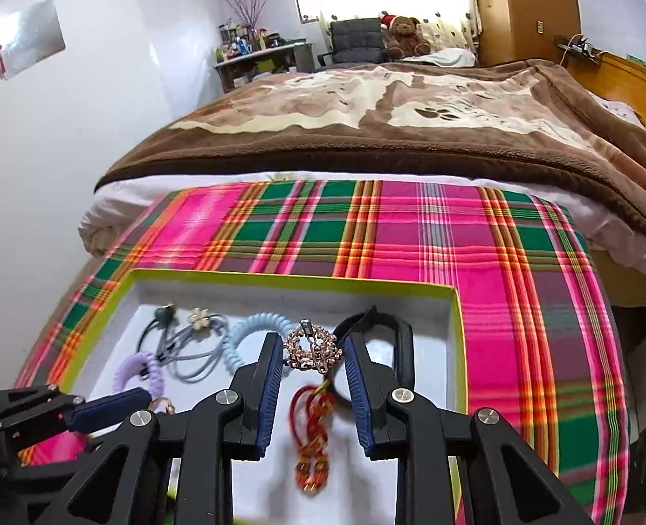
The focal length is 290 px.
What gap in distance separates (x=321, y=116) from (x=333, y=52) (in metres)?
1.838

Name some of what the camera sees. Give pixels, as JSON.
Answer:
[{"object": "red knotted cord", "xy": [313, 428]}, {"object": "black band", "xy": [400, 344]}, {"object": "rose-gold chain bracelet", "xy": [313, 352]}]

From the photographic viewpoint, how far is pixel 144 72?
4.101ft

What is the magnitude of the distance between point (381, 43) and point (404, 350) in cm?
243.0

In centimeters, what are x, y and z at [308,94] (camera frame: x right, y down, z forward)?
(-4.8, -61.5, 92.5)

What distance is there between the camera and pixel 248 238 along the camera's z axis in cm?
28.8

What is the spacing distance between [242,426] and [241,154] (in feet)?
1.698

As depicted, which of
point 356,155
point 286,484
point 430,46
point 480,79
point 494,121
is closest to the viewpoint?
point 286,484

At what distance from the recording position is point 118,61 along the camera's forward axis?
3.390ft

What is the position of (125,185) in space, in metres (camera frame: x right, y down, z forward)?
(-0.484, -0.195, 0.567)

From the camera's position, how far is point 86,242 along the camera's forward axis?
64.7 cm

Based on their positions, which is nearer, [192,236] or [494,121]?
[192,236]

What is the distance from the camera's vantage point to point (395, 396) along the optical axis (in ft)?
0.259

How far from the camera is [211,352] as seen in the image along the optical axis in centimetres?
19.1

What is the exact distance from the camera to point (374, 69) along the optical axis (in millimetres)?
1283

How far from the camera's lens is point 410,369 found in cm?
14.7

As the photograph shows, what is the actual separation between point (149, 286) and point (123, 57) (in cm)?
180.3

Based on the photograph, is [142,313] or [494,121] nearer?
[142,313]
